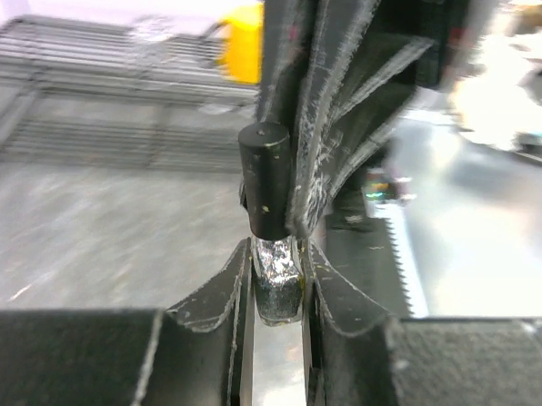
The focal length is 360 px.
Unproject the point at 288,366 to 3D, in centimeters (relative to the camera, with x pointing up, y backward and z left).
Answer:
(-18.1, -39.2, -2.0)

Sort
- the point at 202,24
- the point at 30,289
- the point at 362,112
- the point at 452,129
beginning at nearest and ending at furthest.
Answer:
the point at 362,112 < the point at 30,289 < the point at 202,24 < the point at 452,129

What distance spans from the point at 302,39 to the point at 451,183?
2.082 ft

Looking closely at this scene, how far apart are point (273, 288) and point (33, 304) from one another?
405mm

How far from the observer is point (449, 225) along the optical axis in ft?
1.876

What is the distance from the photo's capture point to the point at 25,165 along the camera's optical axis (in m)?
0.547

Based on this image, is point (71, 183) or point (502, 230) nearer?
point (71, 183)

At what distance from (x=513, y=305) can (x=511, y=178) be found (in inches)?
12.43

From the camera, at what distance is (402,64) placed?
0.123 metres

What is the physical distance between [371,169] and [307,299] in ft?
1.581

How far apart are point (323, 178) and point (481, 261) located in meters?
0.517

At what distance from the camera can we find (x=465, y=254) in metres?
0.533

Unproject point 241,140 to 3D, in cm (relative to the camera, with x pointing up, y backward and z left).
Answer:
(1.7, -9.8, 0.8)

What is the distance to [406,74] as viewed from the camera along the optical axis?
0.135m

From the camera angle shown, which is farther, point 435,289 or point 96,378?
point 435,289

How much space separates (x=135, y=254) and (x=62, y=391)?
1.520 ft

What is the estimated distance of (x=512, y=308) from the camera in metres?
0.476

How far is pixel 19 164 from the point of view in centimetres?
54.7

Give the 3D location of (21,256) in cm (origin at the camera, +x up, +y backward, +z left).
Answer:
(-6.6, -44.4, 30.5)

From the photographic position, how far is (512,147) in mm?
745

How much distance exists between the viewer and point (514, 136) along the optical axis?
774 millimetres

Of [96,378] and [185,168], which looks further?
[185,168]

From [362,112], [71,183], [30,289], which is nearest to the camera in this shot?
[362,112]
